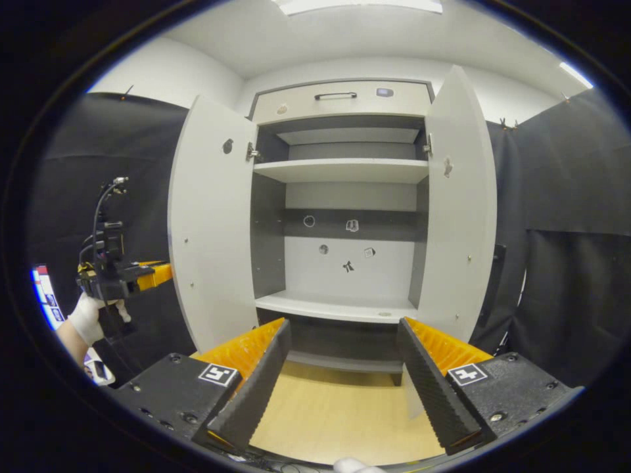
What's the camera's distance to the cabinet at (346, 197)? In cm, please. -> 62.4
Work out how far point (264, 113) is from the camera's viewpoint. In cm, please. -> 39.4
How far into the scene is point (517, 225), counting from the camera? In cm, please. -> 61.2
